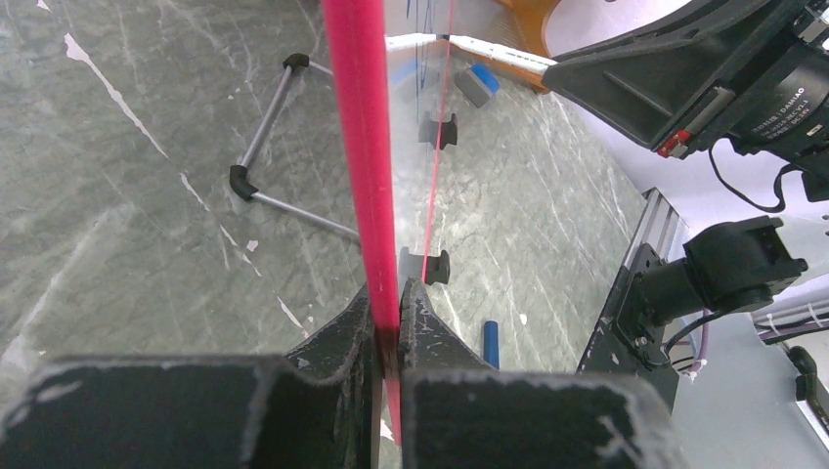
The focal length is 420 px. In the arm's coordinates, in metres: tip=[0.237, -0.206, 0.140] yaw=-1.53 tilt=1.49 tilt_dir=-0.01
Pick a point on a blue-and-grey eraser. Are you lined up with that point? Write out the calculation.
Blue-and-grey eraser: at (476, 82)
Going straight down, the gripper lands at: (277, 374)
Error right in the image ≈ 0.157 m
Error up in the image ≈ 0.356 m
Image right, in the arm's axes = (cos(yaw), sin(yaw)) = (cos(-1.53), sin(-1.53)) = (0.041, -0.999)
Image up, in the arm's axes = (-sin(yaw), cos(yaw)) = (0.999, 0.041)
Move = error right * image right + error up * image up = 0.157 * (0.041, -0.999) + 0.356 * (0.999, 0.041) = (0.362, -0.142) m
Goal = tip + move = (0.237, -0.206) + (0.362, -0.142) = (0.599, -0.348) m
Length of the move = sqrt(0.362^2 + (-0.142)^2) = 0.389 m
Lined up (within 0.02 m)? 0.389 >= 0.02, so no
